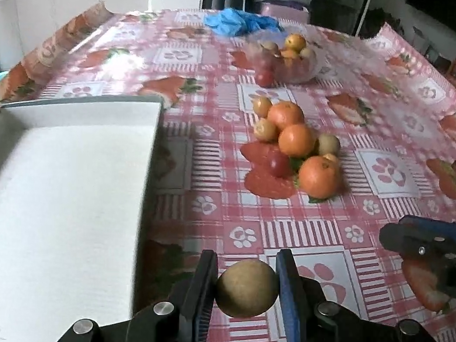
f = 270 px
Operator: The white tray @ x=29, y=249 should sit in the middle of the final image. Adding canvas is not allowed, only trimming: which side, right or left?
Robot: right
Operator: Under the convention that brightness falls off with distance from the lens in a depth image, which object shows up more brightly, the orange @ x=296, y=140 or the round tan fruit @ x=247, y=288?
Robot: the round tan fruit
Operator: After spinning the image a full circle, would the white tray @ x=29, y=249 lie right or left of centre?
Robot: left
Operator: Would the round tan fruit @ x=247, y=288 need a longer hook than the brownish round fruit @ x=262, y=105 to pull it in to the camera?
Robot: no
